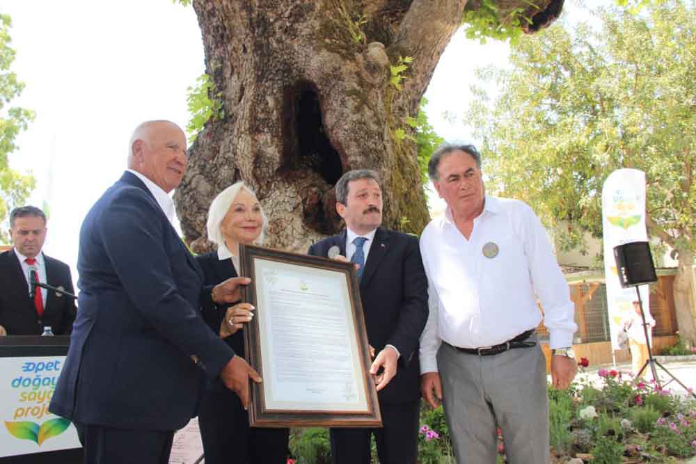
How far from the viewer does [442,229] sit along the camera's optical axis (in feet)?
10.5

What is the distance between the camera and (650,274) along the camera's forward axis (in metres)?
8.59

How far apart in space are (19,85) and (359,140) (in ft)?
63.5

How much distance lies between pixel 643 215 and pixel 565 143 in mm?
7664

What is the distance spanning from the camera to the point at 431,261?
3160mm

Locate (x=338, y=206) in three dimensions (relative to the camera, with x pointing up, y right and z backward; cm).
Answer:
(15, -6, -353)

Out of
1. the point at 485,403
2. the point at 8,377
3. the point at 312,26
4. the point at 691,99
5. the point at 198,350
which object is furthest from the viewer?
the point at 691,99

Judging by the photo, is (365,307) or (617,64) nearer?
(365,307)

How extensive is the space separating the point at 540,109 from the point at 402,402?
1770cm

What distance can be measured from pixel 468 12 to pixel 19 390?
6.34m

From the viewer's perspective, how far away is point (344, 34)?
212 inches

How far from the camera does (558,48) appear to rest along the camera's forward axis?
18.8m

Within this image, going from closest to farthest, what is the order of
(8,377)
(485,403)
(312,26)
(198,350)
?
(198,350) < (485,403) < (8,377) < (312,26)

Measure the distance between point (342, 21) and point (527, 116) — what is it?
14562mm

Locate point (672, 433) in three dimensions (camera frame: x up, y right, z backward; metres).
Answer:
(-1.79, 2.88, -5.21)

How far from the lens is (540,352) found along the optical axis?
2.93 meters

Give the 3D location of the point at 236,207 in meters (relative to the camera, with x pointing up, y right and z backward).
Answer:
(0.14, -0.63, -3.33)

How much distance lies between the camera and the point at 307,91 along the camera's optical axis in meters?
5.60

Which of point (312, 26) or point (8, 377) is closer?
point (8, 377)

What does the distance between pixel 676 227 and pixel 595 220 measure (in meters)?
2.41

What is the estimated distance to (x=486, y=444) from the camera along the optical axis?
287cm

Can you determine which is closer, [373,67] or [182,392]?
[182,392]

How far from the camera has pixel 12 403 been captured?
4.18 meters
